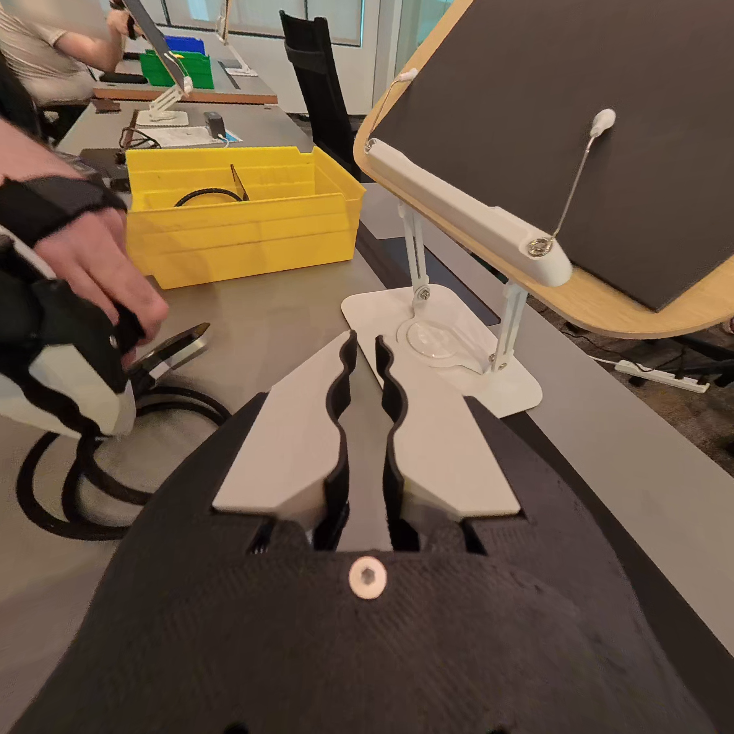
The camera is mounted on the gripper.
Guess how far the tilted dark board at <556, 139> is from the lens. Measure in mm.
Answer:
about 190 mm
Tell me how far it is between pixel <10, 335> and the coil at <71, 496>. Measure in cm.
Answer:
about 14.4 cm
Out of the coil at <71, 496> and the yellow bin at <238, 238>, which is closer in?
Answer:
the coil
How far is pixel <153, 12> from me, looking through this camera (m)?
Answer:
about 3.276 m
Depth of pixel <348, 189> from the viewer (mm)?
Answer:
about 437 mm
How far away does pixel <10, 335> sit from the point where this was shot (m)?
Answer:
about 0.138 m
